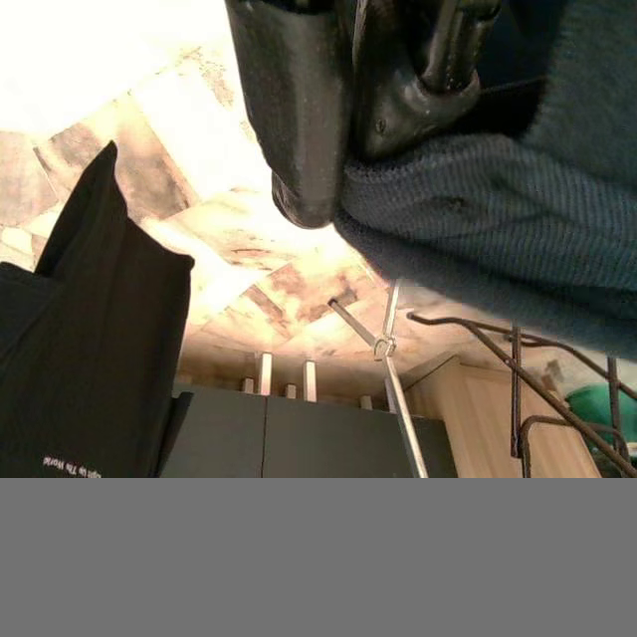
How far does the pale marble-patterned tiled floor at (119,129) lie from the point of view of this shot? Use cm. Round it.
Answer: 83 cm
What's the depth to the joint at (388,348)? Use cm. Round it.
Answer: 95 cm
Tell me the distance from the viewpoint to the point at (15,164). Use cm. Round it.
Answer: 88 cm
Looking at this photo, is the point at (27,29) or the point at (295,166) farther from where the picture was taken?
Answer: the point at (27,29)
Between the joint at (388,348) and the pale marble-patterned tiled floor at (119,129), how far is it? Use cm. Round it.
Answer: 77 cm
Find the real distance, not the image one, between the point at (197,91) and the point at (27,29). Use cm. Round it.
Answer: 30 cm
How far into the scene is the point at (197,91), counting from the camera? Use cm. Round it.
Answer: 79 cm
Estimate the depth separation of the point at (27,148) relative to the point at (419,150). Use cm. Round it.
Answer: 79 cm
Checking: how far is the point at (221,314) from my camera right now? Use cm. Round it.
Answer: 130 cm
